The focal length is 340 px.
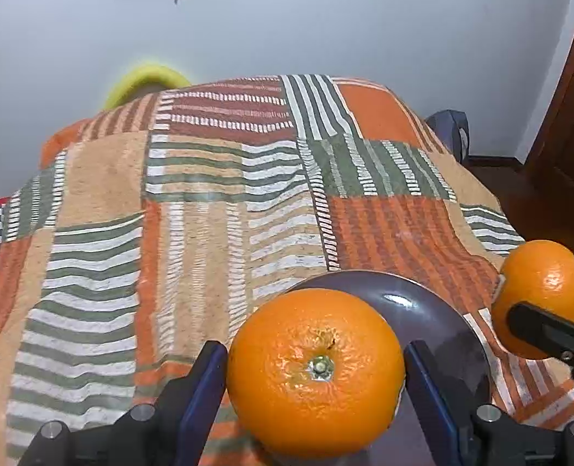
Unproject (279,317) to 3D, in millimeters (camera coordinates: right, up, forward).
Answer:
(-3, -27, 105)

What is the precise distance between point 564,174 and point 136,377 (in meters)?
2.188

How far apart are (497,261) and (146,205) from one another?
399mm

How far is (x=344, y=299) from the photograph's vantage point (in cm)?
11.2

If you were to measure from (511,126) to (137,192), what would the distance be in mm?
2079

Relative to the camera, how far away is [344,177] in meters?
0.405

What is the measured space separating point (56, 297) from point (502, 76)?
1.965m

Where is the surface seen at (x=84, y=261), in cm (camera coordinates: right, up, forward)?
(-21.7, -2.5, 31.0)

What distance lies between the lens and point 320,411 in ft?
0.285

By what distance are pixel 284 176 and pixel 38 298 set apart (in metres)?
0.311

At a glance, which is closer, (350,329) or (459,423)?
(459,423)

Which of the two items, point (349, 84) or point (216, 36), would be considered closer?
point (349, 84)

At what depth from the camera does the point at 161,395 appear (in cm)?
8.0

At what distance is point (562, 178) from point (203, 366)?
2188 mm

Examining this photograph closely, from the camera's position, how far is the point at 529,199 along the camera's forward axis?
1599 millimetres

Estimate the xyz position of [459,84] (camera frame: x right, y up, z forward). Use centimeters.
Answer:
(81.6, 74.4, 136.6)

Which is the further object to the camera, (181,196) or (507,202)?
(507,202)

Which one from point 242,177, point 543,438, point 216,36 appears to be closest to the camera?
point 543,438

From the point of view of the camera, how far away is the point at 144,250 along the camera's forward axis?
0.316 m

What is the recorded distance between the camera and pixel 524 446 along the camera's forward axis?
0.052 metres

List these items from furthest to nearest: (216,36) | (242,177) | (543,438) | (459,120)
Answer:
(459,120) > (216,36) > (242,177) > (543,438)

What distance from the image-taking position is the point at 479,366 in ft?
0.725

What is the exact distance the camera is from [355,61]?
119.1 cm
